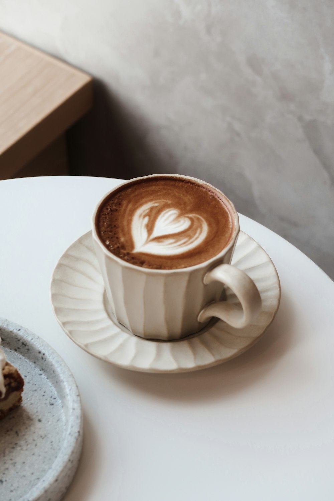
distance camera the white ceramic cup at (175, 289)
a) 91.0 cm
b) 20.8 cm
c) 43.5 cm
c
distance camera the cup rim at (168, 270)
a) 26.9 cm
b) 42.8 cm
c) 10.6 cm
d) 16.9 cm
b
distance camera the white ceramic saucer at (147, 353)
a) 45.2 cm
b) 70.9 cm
a
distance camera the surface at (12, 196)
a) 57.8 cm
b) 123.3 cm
a
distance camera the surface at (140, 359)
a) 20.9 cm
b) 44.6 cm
b
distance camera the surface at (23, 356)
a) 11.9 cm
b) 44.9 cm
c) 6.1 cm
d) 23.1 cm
b
